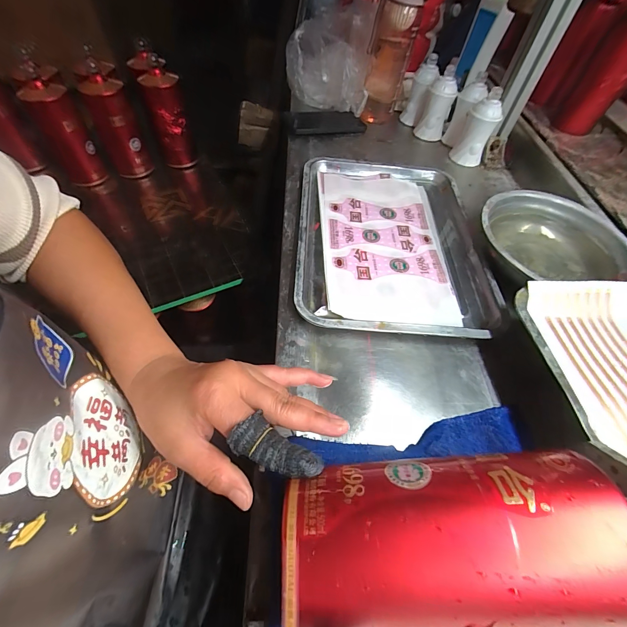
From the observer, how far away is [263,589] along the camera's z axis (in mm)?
216

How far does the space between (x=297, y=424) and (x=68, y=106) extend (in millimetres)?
832

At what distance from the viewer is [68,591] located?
0.483 ft

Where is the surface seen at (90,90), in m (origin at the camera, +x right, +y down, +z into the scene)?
(-0.444, -0.443, 0.624)

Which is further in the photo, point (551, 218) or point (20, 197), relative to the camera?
point (551, 218)

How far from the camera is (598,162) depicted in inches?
24.44

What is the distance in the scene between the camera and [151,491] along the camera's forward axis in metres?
0.22

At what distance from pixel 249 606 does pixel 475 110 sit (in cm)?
73.2

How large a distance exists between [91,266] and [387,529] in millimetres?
316

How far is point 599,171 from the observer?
1.953 feet

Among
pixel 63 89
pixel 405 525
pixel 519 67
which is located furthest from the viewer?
pixel 63 89

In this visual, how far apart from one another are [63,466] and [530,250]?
570mm

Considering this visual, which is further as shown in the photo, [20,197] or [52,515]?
[20,197]

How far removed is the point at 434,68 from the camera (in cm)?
62.0

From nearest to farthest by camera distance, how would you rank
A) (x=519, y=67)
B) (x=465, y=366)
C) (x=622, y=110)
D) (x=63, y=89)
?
(x=465, y=366) < (x=519, y=67) < (x=63, y=89) < (x=622, y=110)

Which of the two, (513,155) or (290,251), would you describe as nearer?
(290,251)

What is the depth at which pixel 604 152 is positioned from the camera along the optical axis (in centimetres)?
63.8

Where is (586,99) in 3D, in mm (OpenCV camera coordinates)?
(541, -423, 620)

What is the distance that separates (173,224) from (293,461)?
2.060 feet

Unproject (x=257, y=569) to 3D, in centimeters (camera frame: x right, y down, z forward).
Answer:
(-4.0, 18.3, 22.4)

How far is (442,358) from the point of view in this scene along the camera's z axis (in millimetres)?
362

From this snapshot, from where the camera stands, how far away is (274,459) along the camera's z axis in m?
0.19

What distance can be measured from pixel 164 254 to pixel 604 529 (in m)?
0.65
